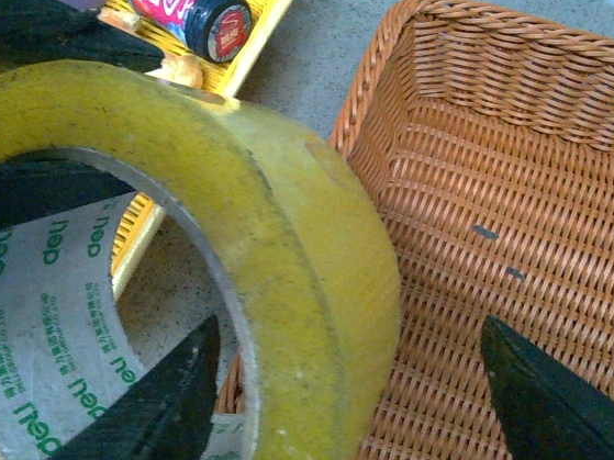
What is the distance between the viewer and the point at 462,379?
0.246m

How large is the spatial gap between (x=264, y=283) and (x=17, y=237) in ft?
0.247

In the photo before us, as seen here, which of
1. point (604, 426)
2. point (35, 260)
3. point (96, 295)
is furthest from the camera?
point (96, 295)

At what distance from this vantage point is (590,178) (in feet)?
0.932

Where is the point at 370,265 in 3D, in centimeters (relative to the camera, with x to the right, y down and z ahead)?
(1.3, 0.7, 8.9)

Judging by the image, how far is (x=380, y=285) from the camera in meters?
0.093

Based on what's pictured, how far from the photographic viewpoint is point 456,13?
26.1 centimetres

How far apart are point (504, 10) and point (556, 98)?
6.6 cm

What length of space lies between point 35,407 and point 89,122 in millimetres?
76

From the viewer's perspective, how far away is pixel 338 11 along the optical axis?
1.136 feet

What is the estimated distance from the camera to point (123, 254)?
0.227m

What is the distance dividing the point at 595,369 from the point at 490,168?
0.134 m

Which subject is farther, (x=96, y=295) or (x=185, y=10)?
(x=185, y=10)

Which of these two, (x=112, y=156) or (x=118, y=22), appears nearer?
(x=112, y=156)

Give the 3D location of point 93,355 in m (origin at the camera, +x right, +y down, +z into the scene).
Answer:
(-0.063, 0.037, 0.128)

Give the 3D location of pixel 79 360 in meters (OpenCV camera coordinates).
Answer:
(-0.065, 0.037, 0.124)

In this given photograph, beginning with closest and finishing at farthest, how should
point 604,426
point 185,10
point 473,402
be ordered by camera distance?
point 604,426 < point 473,402 < point 185,10

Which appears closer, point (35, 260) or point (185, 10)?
point (35, 260)

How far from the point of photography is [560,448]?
0.217 feet

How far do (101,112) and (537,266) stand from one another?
26.5 cm

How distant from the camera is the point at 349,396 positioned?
70 millimetres

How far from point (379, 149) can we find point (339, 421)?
0.223 metres

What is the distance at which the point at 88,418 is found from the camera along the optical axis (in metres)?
0.117
